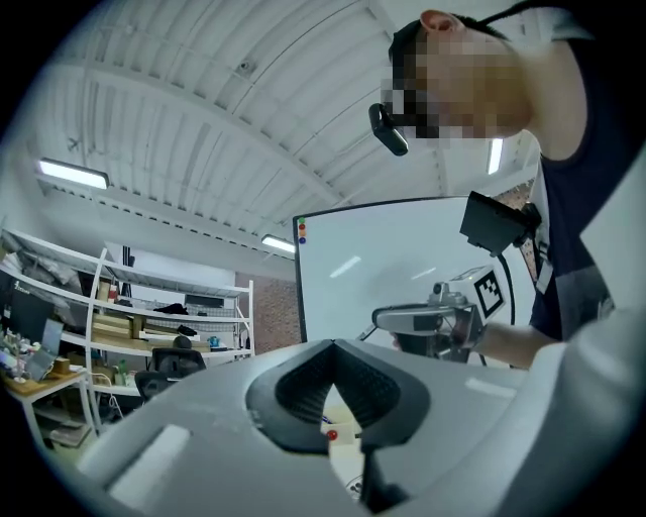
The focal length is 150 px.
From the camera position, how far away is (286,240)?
86.14 inches

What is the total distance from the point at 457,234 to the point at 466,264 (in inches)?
5.48

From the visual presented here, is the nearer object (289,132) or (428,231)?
(428,231)

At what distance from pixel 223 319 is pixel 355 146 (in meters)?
2.509

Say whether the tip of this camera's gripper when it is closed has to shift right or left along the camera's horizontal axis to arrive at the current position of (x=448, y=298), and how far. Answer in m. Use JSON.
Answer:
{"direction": "right", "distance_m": 0.181}

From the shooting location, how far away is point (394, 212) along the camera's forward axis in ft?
2.047

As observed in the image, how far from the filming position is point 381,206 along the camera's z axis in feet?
2.108

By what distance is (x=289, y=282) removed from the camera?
427.5cm

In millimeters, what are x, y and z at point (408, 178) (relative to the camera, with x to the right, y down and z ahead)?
(1151, -1192, 1860)

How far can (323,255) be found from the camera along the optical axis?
583mm

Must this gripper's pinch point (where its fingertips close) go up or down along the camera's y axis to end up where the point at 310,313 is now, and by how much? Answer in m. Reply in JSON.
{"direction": "down", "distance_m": 0.123}

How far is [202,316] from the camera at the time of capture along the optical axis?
1436 mm

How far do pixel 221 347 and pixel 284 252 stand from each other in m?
2.136

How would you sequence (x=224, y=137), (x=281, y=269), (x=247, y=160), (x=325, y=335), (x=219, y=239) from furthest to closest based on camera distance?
(x=281, y=269), (x=219, y=239), (x=247, y=160), (x=224, y=137), (x=325, y=335)

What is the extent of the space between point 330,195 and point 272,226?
3.843 ft

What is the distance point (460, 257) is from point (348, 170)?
64.02 inches

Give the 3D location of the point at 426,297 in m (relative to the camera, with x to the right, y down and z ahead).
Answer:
(0.355, 0.126, 0.484)

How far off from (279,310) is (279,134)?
414.9cm

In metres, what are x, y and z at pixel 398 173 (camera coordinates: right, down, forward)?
(0.954, -1.196, 1.774)

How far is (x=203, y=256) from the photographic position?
2.241 metres

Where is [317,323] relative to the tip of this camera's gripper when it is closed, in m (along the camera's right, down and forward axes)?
(-0.040, 0.154, 0.384)

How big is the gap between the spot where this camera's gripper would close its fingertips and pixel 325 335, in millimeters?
414

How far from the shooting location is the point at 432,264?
1.721ft

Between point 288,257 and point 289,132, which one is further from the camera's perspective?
point 288,257

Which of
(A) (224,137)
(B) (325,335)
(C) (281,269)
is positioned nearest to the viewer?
(B) (325,335)

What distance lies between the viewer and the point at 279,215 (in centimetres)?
221.6
